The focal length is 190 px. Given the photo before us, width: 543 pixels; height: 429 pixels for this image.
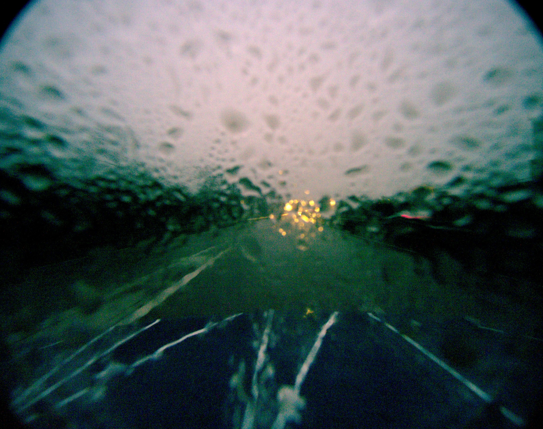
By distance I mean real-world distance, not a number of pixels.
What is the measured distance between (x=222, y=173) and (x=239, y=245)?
51.0 meters

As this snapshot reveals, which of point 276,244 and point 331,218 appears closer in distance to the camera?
point 276,244

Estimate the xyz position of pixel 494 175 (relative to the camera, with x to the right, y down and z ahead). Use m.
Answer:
(25.89, -4.82, 22.24)

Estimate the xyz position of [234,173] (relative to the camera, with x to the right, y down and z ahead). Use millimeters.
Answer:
(-14252, -15978, 71504)

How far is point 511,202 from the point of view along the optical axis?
2065cm

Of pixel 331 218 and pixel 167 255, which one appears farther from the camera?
pixel 331 218

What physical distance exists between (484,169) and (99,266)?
37.4 meters

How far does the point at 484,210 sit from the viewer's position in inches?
940

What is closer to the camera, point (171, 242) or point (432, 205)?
point (171, 242)

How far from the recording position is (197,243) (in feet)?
38.3

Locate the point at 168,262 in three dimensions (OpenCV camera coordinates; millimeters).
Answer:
(-3815, 1684, 7018)

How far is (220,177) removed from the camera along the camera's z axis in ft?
184

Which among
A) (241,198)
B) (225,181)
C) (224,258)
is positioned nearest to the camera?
(224,258)

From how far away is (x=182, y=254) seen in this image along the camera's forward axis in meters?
8.48

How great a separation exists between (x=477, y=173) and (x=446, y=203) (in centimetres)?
769

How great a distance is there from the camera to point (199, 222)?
26.9 m

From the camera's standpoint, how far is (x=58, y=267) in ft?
22.7

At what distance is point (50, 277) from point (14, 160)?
3245 centimetres

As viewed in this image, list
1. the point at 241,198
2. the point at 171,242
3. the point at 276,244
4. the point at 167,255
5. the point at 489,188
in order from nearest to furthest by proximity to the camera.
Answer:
1. the point at 167,255
2. the point at 276,244
3. the point at 171,242
4. the point at 489,188
5. the point at 241,198

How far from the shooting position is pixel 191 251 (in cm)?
909

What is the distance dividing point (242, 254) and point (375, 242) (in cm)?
722

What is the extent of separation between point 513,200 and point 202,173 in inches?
2351

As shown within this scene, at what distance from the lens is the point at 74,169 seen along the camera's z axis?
18344mm
